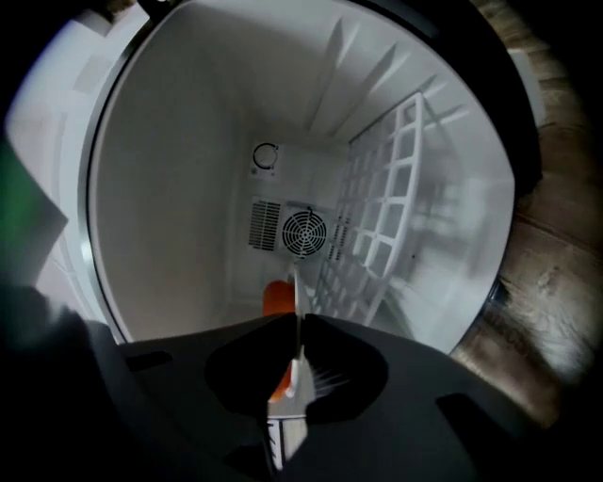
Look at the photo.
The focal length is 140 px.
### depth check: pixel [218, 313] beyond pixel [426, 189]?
yes

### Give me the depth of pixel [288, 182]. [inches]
8.8 in

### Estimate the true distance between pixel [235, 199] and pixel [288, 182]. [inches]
3.7 in

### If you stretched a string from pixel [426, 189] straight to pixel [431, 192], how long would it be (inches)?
0.4 in

